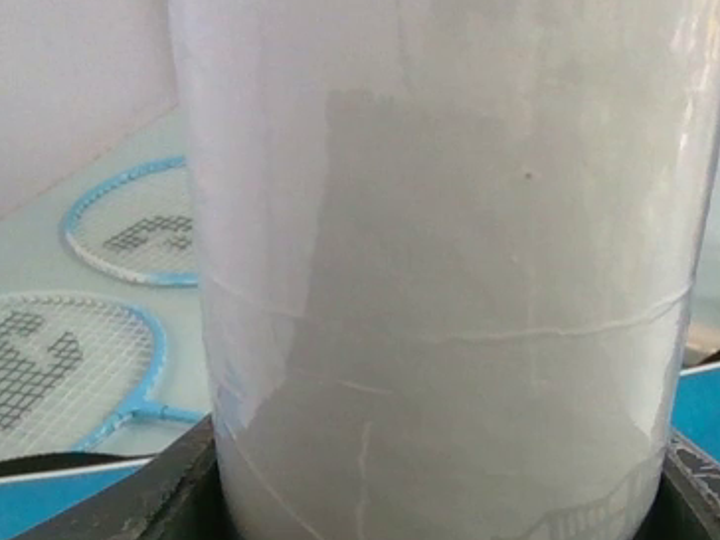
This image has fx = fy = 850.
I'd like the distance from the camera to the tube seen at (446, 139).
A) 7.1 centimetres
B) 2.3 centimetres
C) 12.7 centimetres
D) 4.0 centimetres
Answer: A
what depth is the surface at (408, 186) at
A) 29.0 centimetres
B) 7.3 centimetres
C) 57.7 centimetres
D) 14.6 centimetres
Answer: B
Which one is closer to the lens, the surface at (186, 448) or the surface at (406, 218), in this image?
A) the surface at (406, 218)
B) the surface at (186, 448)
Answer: A
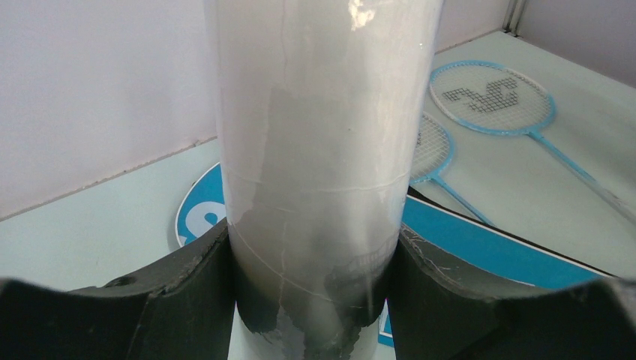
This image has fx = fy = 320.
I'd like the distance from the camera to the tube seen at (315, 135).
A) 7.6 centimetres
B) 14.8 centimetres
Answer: A
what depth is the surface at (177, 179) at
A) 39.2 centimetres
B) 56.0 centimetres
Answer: B
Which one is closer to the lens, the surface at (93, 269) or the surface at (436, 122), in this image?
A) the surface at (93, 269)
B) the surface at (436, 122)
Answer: A
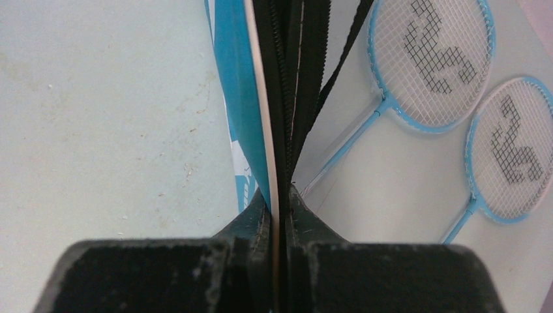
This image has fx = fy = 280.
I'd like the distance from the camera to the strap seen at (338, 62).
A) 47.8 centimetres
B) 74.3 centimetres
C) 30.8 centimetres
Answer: C
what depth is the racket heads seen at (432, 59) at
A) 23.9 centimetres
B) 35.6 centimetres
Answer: B
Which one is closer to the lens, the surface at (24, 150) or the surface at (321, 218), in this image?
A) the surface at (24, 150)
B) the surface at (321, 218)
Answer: A
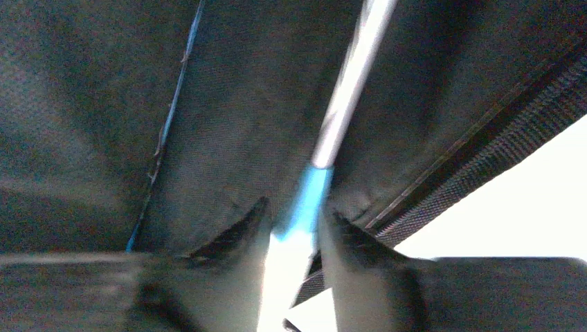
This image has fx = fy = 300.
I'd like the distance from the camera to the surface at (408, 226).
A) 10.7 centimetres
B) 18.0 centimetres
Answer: B
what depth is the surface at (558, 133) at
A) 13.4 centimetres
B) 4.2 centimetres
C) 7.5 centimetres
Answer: A
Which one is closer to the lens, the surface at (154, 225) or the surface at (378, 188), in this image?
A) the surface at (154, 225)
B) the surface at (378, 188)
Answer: B
